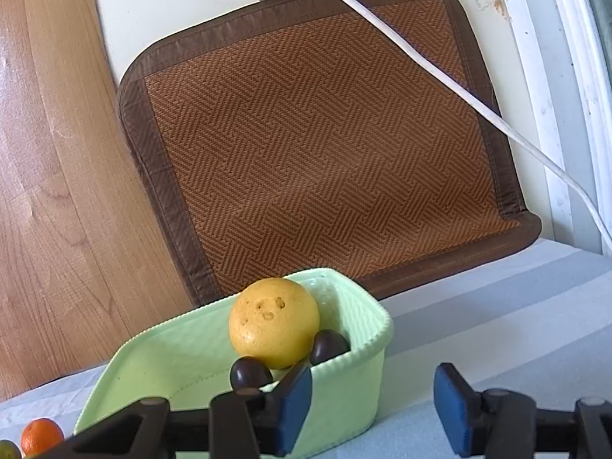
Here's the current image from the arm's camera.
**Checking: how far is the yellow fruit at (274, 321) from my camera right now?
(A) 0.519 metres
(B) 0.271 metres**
(B)

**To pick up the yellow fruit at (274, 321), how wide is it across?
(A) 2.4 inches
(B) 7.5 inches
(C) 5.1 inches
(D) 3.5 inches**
(A)

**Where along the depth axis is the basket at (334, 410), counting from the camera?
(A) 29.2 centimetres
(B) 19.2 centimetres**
(B)

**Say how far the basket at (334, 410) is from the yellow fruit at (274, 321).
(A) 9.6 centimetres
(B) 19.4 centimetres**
(A)

